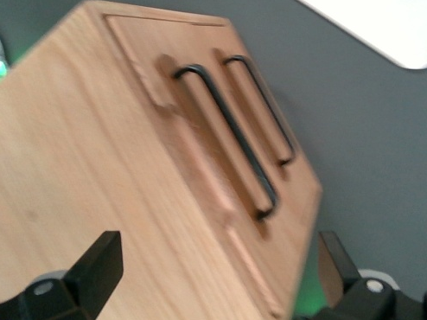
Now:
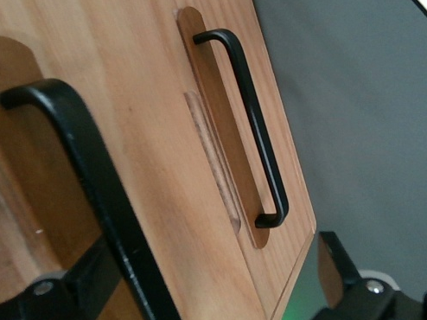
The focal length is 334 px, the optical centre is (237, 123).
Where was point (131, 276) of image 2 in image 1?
moved
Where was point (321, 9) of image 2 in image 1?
[285, 40]
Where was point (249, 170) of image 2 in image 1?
[268, 134]
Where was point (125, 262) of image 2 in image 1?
moved
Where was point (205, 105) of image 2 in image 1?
[236, 96]
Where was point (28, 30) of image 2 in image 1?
[170, 54]
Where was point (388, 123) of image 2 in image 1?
[344, 96]
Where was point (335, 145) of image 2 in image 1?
[317, 121]
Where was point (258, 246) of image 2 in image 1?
[286, 178]
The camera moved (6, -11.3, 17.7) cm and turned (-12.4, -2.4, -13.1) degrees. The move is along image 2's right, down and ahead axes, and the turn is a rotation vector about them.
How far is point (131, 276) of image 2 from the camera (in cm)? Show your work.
Match in image 1: it moved, so can't triangulate
Estimated depth: about 12.6 cm
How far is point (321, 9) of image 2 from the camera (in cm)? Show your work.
Match in image 1: (285, 40)
Lens distortion: small
Without the rotation = (285, 40) rotated by (12.4, 2.4, 13.1) degrees = (332, -26)
Disparity in y = -26 - 9 = -35 px
Pixels from centre = -26 - 123 = -149 px
Depth = (focal length * move down - pixels from centre * move ahead) / disparity = (334 * (-11.3) - (-149) * 17.7) / (-35) = (-3774.2 - (-2637.3)) / (-35) = -1136.9 / (-35) = 32.5 cm
